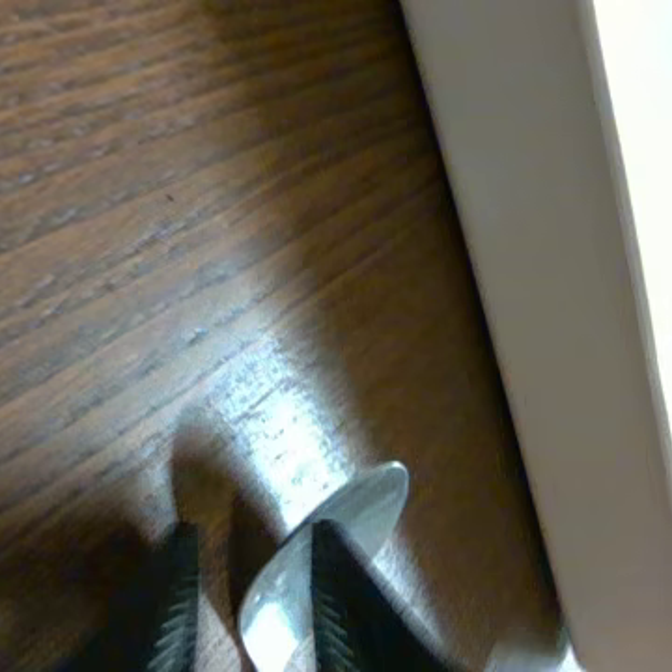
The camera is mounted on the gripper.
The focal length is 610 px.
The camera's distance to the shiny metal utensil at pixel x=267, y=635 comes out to 0.109 metres.
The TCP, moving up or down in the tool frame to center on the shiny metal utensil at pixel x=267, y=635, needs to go 0.024 metres down.
